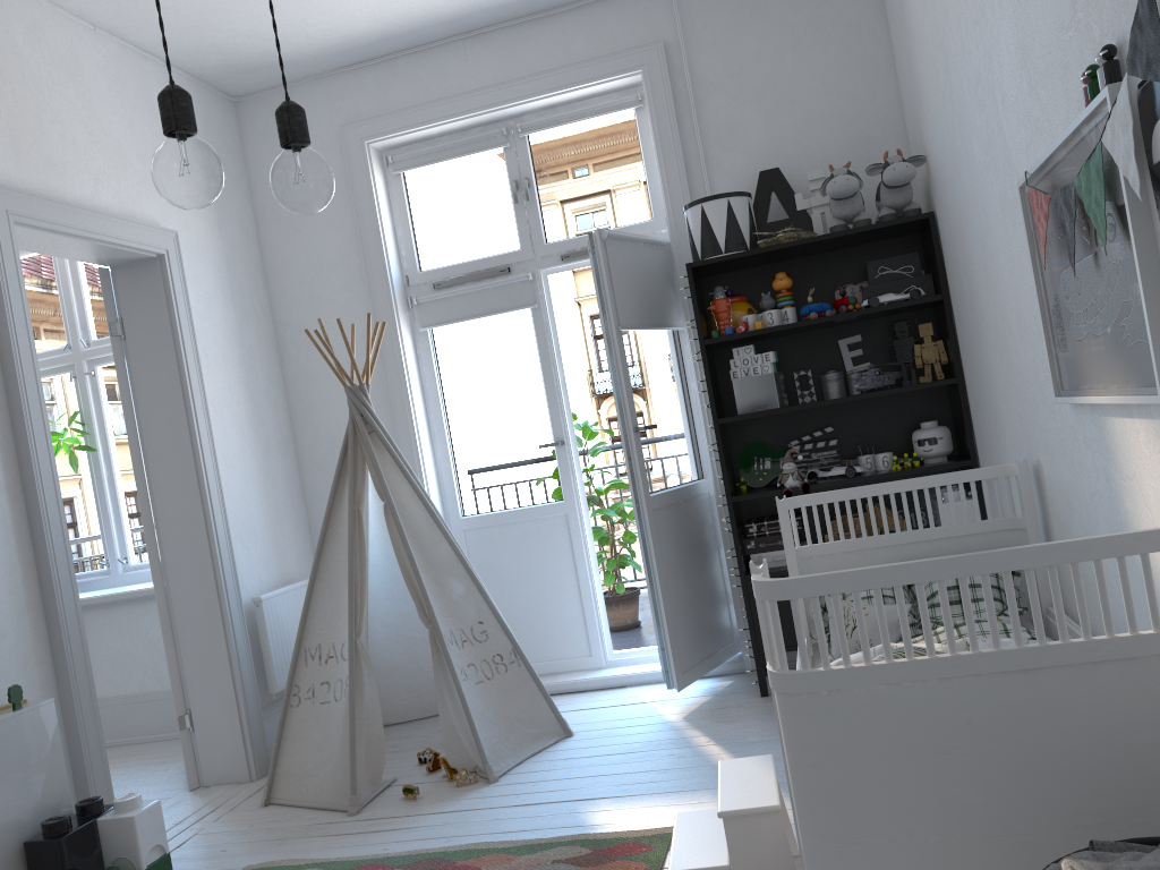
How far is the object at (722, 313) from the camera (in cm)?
389.4
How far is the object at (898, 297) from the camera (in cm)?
372.9
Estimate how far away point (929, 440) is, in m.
3.728
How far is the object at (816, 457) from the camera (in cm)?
400.1
